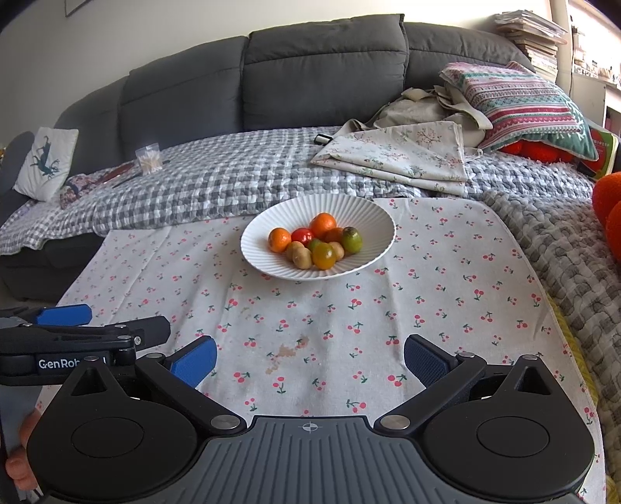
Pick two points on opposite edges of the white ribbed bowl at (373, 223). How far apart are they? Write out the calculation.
Physical size ≈ 21.4 cm
Edge pixels: (241, 245), (395, 228)
Size in the image = √((395 - 241)² + (245 - 228)²) = 155 px
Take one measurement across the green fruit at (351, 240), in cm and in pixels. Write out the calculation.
Physical size ≈ 3.5 cm
Edge pixels: (351, 226), (351, 253)
Size in the image = 253 - 226 = 27 px
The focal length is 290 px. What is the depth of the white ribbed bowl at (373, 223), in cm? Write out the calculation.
Distance from the camera = focal length × physical size / size in the image = 290 × 21.4 / 155 = 40.0 cm
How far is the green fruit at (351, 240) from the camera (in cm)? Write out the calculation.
Distance from the camera = focal length × physical size / size in the image = 290 × 3.5 / 27 = 37.6 cm
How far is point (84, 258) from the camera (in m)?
0.626
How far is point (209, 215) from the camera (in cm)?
53.4
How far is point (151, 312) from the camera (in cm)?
36.8
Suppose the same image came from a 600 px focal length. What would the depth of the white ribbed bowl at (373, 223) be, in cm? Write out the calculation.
Distance from the camera = focal length × physical size / size in the image = 600 × 21.4 / 155 = 82.8 cm
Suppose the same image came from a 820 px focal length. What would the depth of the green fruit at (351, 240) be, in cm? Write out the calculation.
Distance from the camera = focal length × physical size / size in the image = 820 × 3.5 / 27 = 106.3 cm
